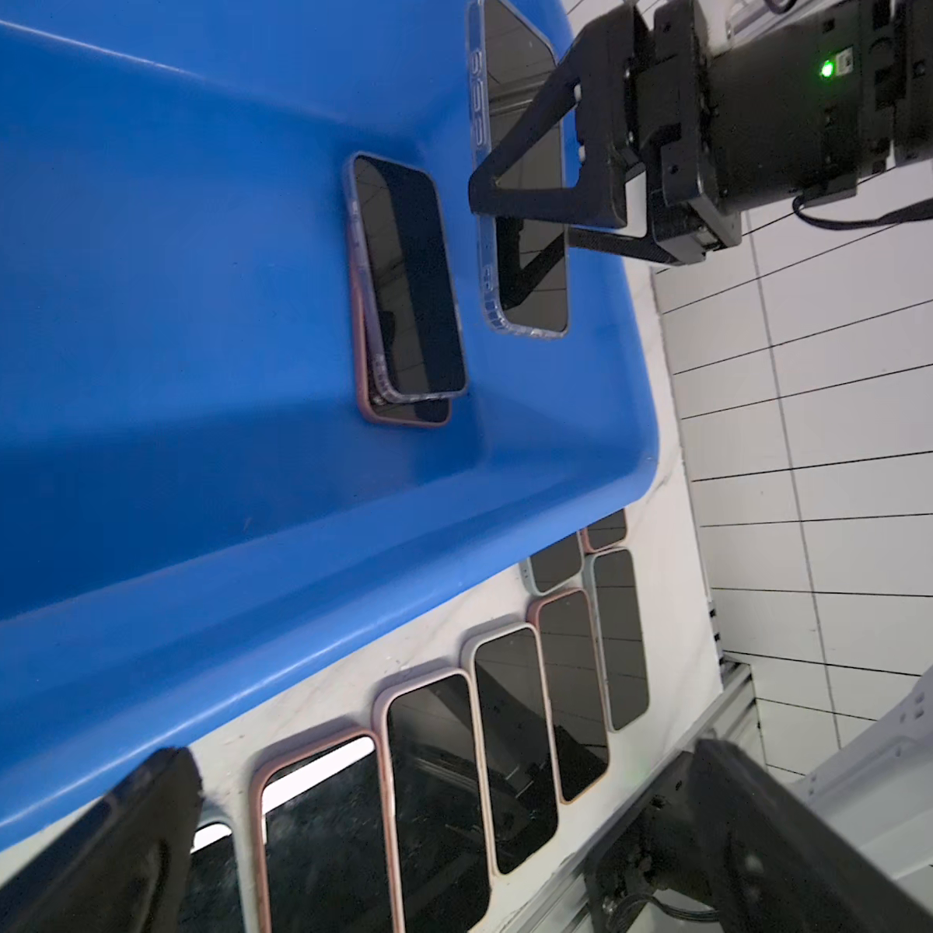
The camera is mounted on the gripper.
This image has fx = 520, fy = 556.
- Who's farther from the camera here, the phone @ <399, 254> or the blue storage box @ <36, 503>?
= phone
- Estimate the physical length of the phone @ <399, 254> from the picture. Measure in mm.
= 152
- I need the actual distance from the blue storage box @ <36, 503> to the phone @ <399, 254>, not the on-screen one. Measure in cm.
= 23.8
